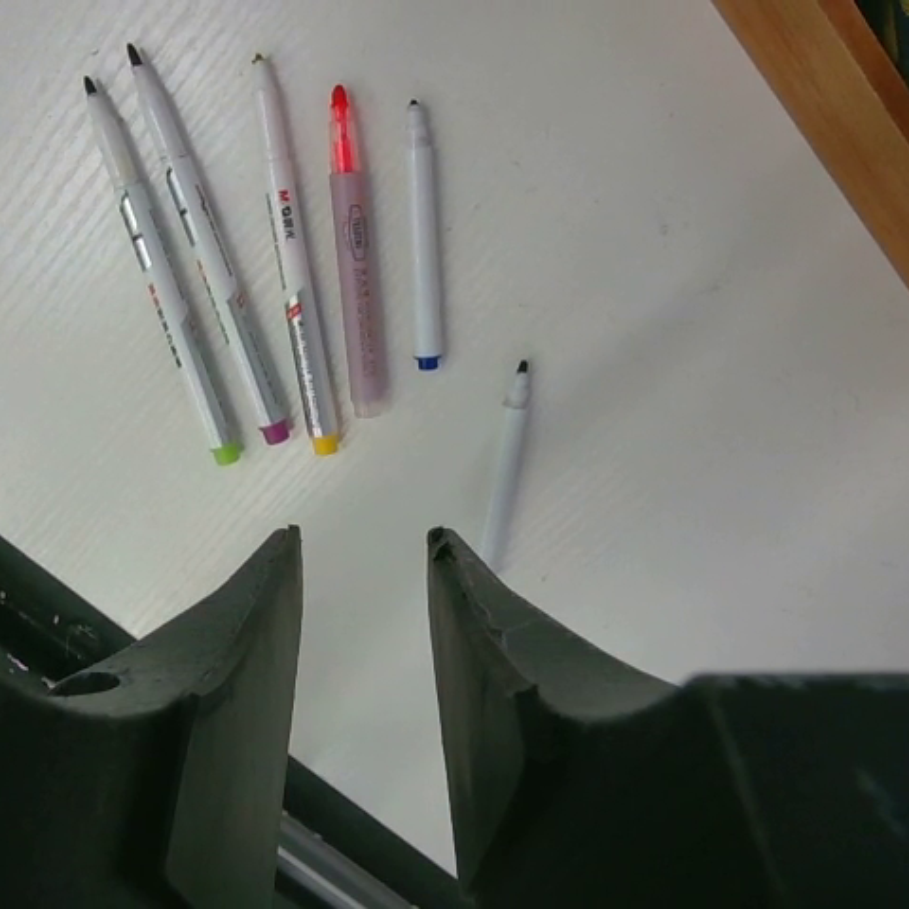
| fingertip-to-green cap seen at (228, 453) distance (centimeters) | 12.9 |
| fingers to the thin white pen seen at (135, 207) forward along the tool axis (centimeters) | 13.4 |
| sideways alignment to the thin white pen seen at (135, 207) (centimeters; count right as positive) | -7.5 |
